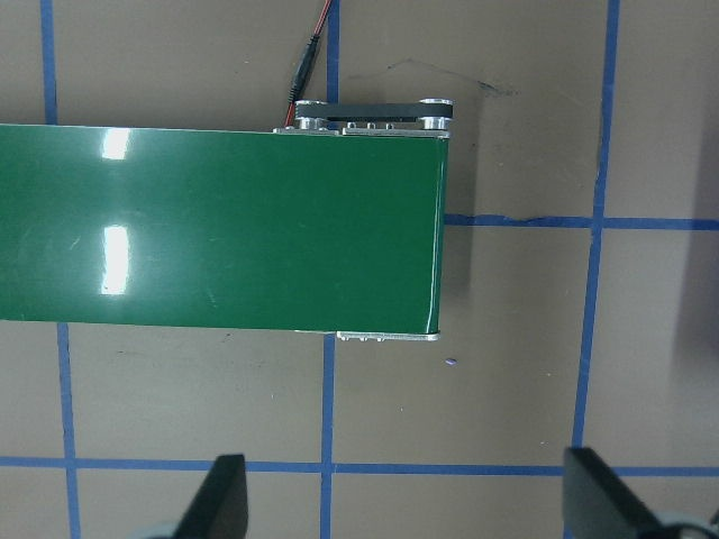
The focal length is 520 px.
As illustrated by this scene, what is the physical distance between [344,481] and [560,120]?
386 millimetres

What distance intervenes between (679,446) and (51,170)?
599 millimetres

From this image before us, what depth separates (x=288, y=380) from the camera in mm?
483

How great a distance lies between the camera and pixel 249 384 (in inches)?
19.01

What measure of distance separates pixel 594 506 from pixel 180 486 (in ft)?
1.523

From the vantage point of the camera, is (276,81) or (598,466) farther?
(276,81)

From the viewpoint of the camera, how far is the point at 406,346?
47.9 centimetres

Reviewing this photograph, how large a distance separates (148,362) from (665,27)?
54.2 centimetres

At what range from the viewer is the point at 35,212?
389 mm

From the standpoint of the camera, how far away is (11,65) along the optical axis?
43.8 cm

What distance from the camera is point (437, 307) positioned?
40.2 centimetres

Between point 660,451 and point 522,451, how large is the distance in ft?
0.437

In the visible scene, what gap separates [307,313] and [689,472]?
1.338ft

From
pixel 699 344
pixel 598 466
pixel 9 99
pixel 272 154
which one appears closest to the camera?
pixel 598 466

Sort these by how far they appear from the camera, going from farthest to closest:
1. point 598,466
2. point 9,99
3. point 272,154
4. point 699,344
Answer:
point 699,344, point 9,99, point 272,154, point 598,466

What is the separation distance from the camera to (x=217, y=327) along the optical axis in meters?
0.401

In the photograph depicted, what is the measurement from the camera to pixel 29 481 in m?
0.496

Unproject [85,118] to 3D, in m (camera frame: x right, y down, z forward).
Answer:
(-0.239, -0.129, 0.445)

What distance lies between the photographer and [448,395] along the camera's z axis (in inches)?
19.16

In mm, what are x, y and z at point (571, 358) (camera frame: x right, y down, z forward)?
(193, 84, 483)

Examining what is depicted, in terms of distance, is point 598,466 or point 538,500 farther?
point 538,500

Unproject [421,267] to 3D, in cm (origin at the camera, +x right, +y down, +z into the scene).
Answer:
(4.4, -0.1, 39.6)

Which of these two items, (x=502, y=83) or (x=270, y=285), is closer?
(x=270, y=285)
